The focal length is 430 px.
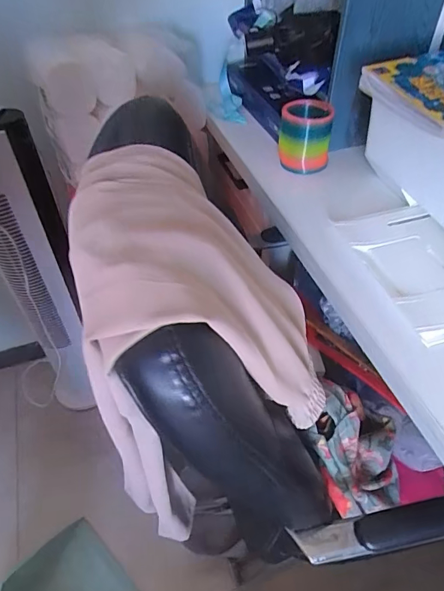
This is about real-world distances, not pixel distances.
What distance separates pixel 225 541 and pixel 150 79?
96.5cm

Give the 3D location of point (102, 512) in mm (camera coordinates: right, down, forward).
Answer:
(-288, 524, 1050)

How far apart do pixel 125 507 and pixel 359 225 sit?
87.1cm

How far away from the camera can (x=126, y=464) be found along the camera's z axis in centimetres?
52.6

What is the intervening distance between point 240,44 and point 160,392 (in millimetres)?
809

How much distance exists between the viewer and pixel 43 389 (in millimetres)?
1221

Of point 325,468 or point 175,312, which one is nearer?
point 175,312

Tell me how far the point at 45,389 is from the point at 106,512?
376 millimetres

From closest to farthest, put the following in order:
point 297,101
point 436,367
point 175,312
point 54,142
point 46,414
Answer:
1. point 175,312
2. point 436,367
3. point 297,101
4. point 54,142
5. point 46,414

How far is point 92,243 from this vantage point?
32.0 centimetres

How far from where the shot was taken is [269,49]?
686 mm

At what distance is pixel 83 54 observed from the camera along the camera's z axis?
0.736m

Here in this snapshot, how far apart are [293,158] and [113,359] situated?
510 mm

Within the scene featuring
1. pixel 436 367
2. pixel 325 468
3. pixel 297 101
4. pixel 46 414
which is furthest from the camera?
pixel 46 414

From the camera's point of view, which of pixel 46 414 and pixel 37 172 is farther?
pixel 46 414

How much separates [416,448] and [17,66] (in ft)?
2.968

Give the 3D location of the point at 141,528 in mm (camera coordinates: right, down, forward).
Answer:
(-189, 546, 1015)

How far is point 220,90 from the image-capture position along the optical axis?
2.845ft

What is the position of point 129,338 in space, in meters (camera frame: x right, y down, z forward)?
(-0.061, 0.028, 0.282)

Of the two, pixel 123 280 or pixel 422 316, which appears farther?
pixel 422 316

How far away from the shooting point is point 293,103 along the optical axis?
0.673 metres

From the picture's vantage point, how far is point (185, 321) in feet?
0.923

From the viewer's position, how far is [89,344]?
0.286m
